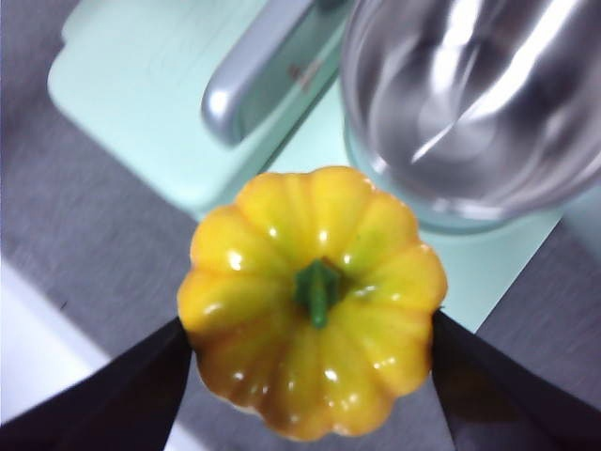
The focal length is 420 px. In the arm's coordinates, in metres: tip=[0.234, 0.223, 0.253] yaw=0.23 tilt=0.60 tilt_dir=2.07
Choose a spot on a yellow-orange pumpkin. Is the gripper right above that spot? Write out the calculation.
Yellow-orange pumpkin: at (312, 296)
Going straight down, the gripper lands at: (311, 326)
Offset right in the image ≈ 0.004 m
Offset up in the image ≈ 0.007 m
Image right, in the arm's axes = (cos(yaw), sin(yaw)) = (cos(0.23), sin(0.23)) = (0.974, 0.228)
Image up, in the arm's axes = (-sin(yaw), cos(yaw)) = (-0.228, 0.974)
Move = offset right × image right + offset up × image up = 0.004 × (0.974, 0.228) + 0.007 × (-0.228, 0.974) = (0.002, 0.008) m
Target = tip + move = (0.234, 0.223) + (0.002, 0.008) = (0.236, 0.231) m
Length of the move = √(0.002² + 0.008²) = 0.008 m
Lined up (within 0.02 m)? 0.008 < 0.02, so yes
